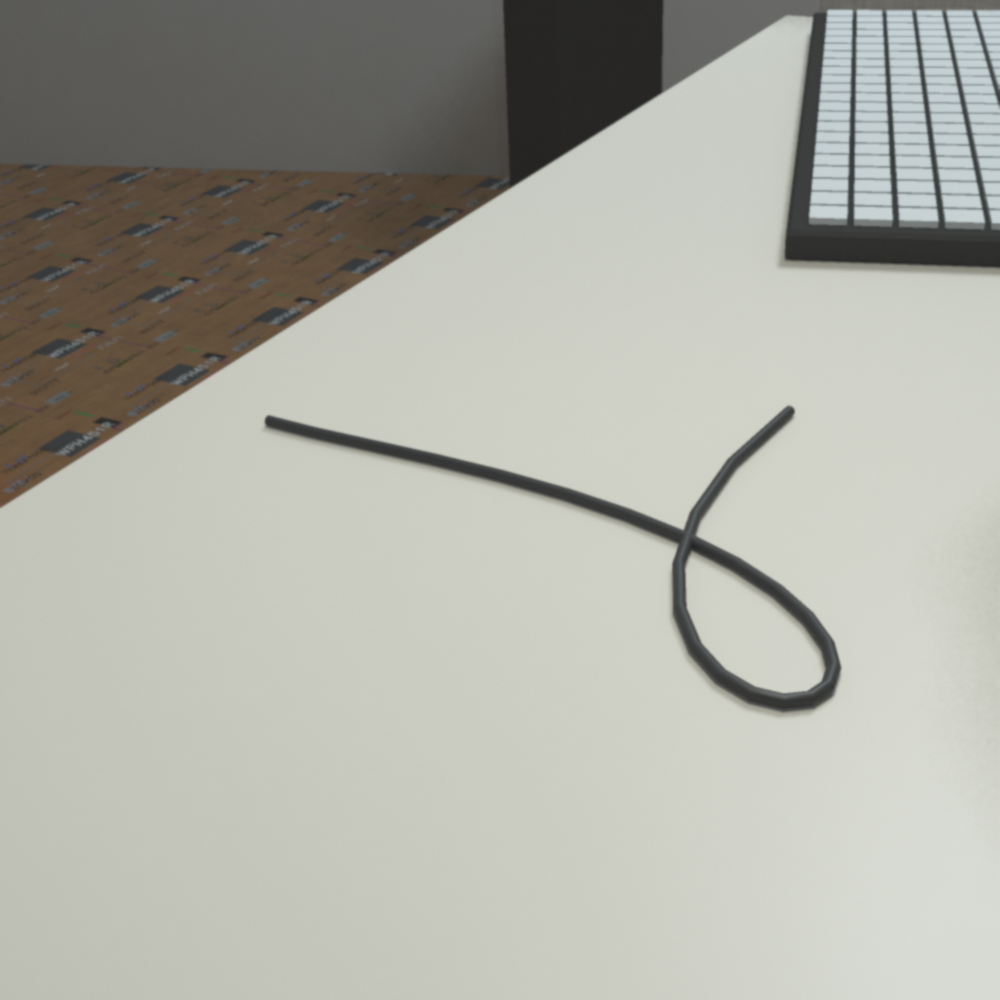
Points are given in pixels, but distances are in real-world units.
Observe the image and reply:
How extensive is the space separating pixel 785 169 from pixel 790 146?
40 mm

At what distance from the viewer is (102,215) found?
146.70 inches

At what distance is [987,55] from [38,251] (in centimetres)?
296.5

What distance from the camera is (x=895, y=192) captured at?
2.267 feet

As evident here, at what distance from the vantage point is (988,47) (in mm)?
905

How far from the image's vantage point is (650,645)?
1.358 ft

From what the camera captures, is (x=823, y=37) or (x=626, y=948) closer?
(x=626, y=948)

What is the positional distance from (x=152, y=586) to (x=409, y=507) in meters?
0.09

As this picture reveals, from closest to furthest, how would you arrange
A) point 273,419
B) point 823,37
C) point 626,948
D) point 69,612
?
point 626,948 < point 69,612 < point 273,419 < point 823,37

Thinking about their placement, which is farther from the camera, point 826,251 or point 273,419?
point 826,251

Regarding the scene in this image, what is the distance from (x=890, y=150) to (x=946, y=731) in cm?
44.2

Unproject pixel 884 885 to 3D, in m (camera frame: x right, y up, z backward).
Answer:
(0.084, -0.084, -0.332)

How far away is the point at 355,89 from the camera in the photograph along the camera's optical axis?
12.596 ft

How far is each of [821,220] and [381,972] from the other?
0.44 m

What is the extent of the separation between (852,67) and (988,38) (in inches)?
3.99

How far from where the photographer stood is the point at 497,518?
47.7 centimetres

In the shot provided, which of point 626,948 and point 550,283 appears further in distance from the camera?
point 550,283

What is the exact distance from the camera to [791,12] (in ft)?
11.60

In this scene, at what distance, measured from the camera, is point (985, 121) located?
772 mm

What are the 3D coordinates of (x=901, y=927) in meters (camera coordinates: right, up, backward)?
(0.085, -0.090, -0.321)

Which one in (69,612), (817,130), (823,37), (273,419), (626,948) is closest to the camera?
(626,948)

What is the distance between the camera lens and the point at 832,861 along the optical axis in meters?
0.34

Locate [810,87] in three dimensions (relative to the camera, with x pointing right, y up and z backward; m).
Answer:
(0.174, 0.232, -0.854)
